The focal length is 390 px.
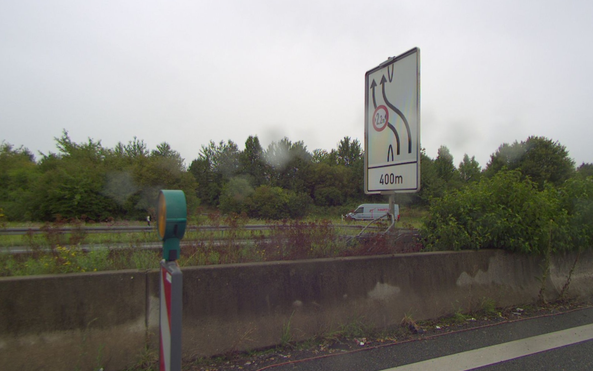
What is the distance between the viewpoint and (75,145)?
1373 inches

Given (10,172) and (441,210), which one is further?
(10,172)

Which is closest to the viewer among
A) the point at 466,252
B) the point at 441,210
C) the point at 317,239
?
the point at 317,239

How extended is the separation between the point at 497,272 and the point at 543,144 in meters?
66.0

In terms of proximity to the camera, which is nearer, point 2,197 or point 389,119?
point 389,119

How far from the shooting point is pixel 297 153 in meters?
63.3

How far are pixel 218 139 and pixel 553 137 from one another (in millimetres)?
54286

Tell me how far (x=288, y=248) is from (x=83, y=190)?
98.7 ft

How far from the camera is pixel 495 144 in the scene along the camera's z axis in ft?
213

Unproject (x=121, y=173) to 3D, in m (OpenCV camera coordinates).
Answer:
(-14.82, -1.00, 32.54)

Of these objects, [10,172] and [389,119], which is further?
[10,172]

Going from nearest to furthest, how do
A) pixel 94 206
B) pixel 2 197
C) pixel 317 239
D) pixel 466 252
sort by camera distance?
pixel 317 239
pixel 466 252
pixel 94 206
pixel 2 197

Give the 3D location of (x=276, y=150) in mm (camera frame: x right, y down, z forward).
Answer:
(-3349, -5465, 63113)

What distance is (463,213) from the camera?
5.81 meters

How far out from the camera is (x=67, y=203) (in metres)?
29.6

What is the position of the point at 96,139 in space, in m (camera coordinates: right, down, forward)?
(-18.15, -4.05, 34.82)

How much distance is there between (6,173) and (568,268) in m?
41.5

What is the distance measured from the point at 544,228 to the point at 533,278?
772 millimetres

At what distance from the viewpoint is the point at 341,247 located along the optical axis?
206 inches

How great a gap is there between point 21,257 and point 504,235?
617 centimetres

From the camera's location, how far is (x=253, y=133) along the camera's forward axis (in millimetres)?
66273

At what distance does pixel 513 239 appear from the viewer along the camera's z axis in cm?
563

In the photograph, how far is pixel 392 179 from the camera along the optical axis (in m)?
6.00
